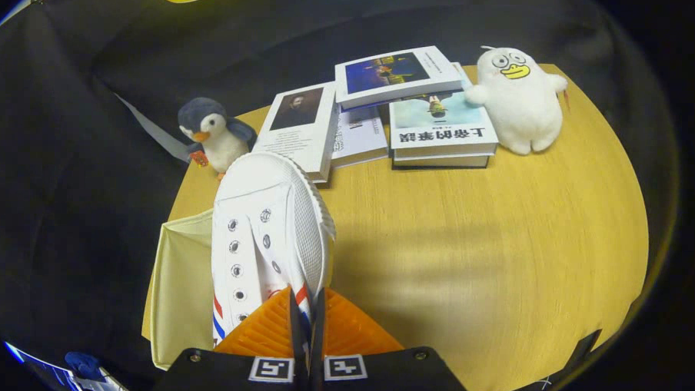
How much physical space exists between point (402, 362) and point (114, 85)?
48.04 inches

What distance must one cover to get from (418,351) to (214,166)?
23.12 inches

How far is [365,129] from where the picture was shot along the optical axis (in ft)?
1.575

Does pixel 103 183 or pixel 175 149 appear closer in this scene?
pixel 103 183

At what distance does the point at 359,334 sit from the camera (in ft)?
0.303

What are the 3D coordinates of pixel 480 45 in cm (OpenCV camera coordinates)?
(42.4, -49.8, 54.2)

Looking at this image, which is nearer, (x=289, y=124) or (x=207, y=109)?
(x=207, y=109)

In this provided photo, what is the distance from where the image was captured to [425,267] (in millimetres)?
346

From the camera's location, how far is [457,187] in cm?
38.8

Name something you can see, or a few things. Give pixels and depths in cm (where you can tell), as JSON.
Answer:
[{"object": "wooden table", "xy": [485, 252], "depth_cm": 32.5}, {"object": "cream storage box", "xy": [181, 290], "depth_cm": 29.9}, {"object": "grey penguin plush", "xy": [214, 133], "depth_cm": 45.1}, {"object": "white duck plush", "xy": [520, 98]}, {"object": "white canvas shoe", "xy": [269, 229]}]

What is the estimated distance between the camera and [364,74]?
1.536ft

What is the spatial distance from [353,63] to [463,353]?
0.672m

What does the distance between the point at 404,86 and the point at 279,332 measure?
0.453m

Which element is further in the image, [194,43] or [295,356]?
[194,43]

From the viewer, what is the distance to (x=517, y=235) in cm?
31.7

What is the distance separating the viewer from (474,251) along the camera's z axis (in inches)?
13.07

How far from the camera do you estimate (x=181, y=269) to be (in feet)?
1.047

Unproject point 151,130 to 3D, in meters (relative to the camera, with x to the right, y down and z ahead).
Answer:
(-0.866, -0.343, 0.844)
